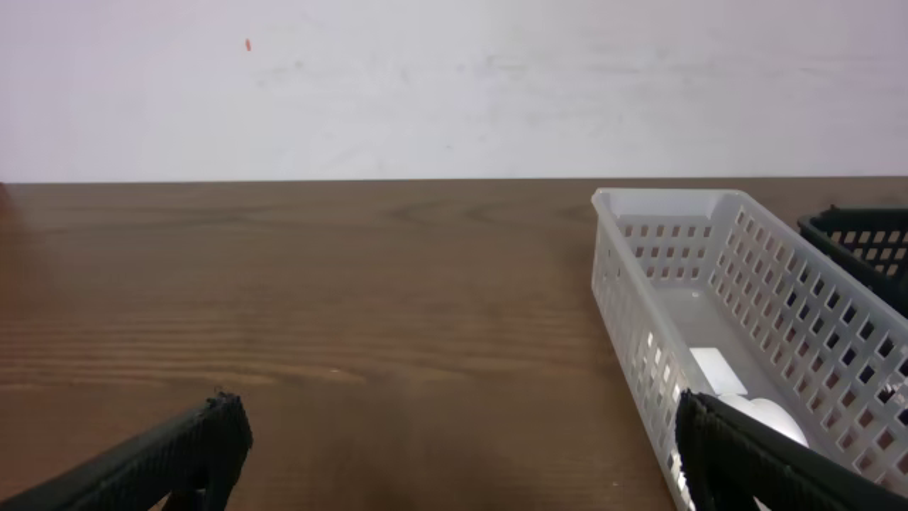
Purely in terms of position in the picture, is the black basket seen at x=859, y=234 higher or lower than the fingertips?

In the picture, the black basket seen at x=859, y=234 appears higher than the fingertips.

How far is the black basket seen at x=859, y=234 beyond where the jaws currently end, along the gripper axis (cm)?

About 26.6 cm along the axis.

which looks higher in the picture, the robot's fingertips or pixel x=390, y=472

In the picture, the robot's fingertips appear higher than pixel x=390, y=472.

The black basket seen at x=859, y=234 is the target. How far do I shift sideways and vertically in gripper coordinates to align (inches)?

Shift 12.7 in to the right and 2.9 in down.

